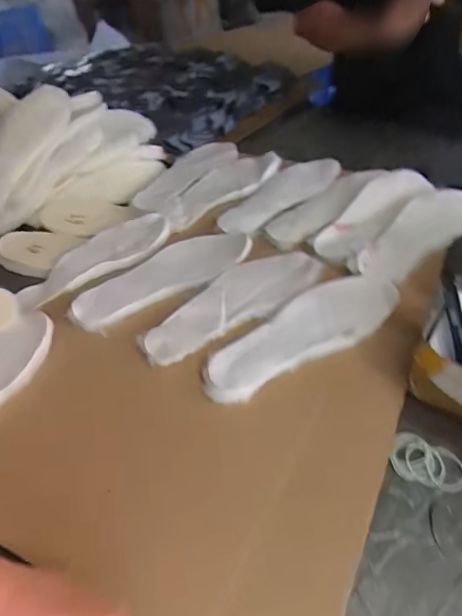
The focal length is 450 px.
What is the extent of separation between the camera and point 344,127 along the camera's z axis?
3.491 ft

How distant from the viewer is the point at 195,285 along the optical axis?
0.653 metres

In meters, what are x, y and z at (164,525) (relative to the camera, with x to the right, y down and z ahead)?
(-0.066, 0.215, 0.450)

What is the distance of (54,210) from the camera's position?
81.4 cm

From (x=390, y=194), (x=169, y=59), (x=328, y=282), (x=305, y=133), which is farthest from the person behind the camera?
(x=169, y=59)

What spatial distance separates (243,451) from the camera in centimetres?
49.3

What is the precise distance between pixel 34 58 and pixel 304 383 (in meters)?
1.557

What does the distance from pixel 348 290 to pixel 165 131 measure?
0.699m

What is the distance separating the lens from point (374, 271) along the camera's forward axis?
2.119 ft

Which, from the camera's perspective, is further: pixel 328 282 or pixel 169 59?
pixel 169 59

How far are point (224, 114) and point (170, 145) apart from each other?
0.511 feet

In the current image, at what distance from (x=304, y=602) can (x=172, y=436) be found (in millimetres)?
204

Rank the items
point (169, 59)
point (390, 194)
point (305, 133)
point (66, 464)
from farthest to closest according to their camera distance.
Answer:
1. point (169, 59)
2. point (305, 133)
3. point (390, 194)
4. point (66, 464)

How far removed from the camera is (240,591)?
40.4 cm

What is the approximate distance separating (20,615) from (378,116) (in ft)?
3.637

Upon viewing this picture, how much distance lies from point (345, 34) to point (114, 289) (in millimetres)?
625

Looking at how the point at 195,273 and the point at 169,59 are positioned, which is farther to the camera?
the point at 169,59

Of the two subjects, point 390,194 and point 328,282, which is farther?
point 390,194

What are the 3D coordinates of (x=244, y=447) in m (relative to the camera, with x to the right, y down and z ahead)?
(0.015, 0.152, 0.495)

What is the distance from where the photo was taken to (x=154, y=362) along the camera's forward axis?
1.866 ft

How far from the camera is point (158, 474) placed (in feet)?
1.583

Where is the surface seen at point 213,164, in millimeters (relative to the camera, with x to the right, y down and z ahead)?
(-34, -282, 889)

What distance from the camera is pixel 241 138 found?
1.056m
